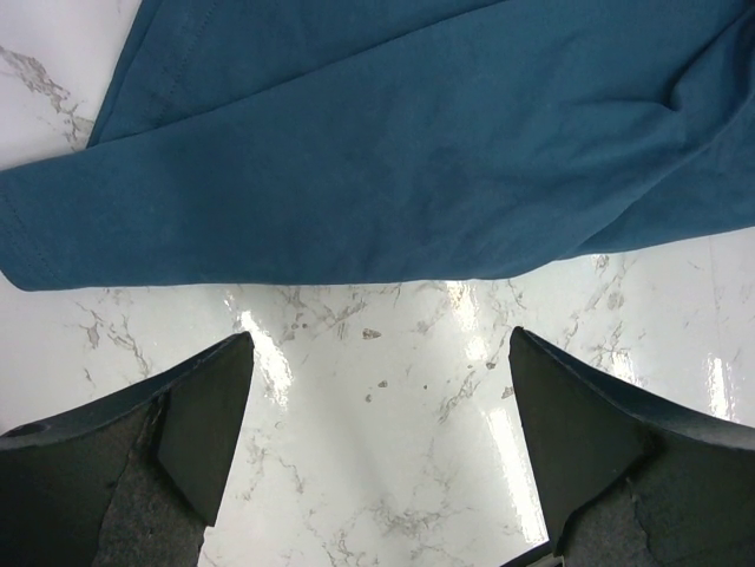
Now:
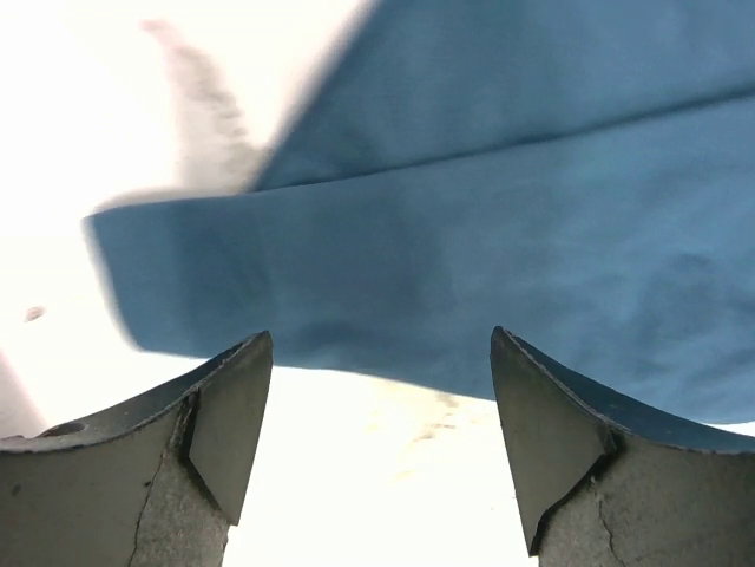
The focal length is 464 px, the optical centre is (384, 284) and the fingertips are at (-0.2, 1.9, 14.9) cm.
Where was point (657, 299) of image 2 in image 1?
[425, 182]
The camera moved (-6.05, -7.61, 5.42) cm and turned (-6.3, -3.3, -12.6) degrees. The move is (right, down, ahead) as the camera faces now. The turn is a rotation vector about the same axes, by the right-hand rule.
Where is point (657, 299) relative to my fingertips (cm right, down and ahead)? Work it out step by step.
Same point in image 1: (425, 182)
Lens distortion: small
Without the rotation = (425, 182) rotated by (6.3, 3.3, 12.6) degrees = (481, 141)
Disparity in x = 481 - 657 = -176 px
Pixels from centre = 481 - 384 = 97 px
Depth = (focal length × move right - pixels from centre × move ahead) / disparity = (464 × (-6.05) - 97 × 5.42) / (-176) = (-2807.2 - 525.74) / (-176) = -3332.94 / (-176) = 18.9 cm
Right of the camera = (x - centre x) × depth / focal length = (657 - 384) × 18.9 / 464 = 11.1 cm
Down from the camera = (y - centre y) × depth / focal length = (299 - 284) × 18.9 / 464 = 0.6 cm
From the fingertips = (right, down, depth) - fingertips = (11.1, 0.6, 18.9) - (-0.2, 1.9, 14.9) = (11.3, -1.3, 4.0) cm
Would closing now pinch that exact spot? no
